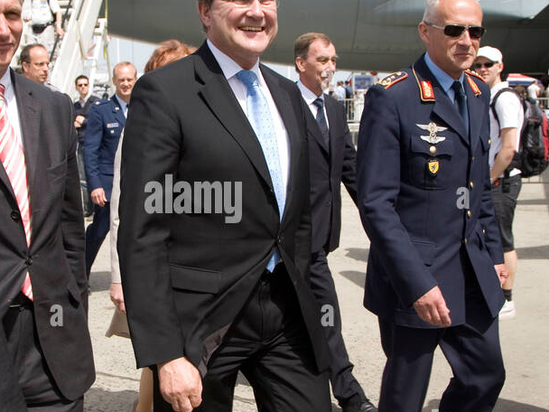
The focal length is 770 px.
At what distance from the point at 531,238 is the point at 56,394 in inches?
337

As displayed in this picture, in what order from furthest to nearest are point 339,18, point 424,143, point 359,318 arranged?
point 339,18 → point 359,318 → point 424,143

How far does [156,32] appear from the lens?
56.4ft

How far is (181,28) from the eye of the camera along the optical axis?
16789 mm

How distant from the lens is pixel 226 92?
2.77 m

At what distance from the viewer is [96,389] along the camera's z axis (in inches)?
197

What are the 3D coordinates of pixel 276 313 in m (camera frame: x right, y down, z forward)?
(0.01, 0.39, 2.77)

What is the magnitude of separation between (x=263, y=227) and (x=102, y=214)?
423 centimetres

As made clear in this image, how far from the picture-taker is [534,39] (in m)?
17.3

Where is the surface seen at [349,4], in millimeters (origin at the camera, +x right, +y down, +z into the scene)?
(1481, -4053, 16041)

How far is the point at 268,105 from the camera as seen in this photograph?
2.94 metres

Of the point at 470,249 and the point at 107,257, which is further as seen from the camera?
the point at 107,257

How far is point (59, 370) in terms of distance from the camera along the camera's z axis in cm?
260

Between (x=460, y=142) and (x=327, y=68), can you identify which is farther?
(x=327, y=68)

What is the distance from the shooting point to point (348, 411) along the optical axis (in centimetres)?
474

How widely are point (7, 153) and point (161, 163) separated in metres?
0.60

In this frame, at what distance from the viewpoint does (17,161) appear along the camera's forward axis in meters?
2.73

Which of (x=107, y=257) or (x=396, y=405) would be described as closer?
(x=396, y=405)

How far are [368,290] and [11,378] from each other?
273 cm

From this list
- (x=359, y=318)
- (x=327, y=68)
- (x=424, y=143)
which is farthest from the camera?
(x=359, y=318)

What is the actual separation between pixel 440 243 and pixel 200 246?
1.29 metres

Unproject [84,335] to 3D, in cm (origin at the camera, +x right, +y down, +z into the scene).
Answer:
(-70, 48, 277)

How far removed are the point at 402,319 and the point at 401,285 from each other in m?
0.24
